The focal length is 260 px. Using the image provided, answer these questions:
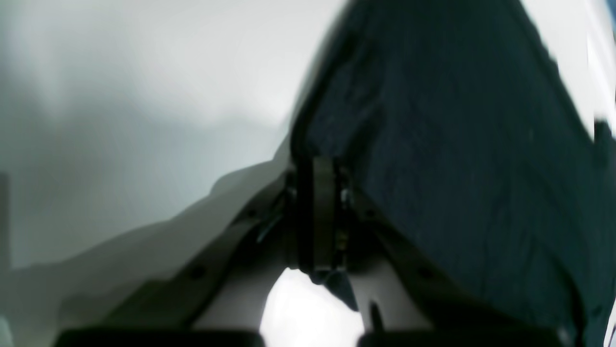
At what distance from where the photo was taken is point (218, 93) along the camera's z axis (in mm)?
118

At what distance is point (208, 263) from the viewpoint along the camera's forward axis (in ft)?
0.211

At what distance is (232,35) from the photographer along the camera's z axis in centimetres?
12.1

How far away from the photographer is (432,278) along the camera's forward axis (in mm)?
61

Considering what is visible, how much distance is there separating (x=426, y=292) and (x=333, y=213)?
0.150 ft

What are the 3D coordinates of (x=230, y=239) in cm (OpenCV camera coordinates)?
(-2.3, 1.8, 7.3)

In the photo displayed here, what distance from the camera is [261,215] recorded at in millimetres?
83

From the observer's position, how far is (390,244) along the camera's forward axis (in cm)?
7.2

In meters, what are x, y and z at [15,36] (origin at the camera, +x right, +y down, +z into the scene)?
(-0.104, -0.049, 0.088)

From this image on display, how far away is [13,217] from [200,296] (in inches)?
3.37

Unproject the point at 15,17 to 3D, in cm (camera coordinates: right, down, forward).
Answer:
(-10.4, -5.5, 8.8)

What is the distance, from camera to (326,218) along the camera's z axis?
9.7 centimetres

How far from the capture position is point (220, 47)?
4.67 inches

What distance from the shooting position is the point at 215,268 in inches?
2.47
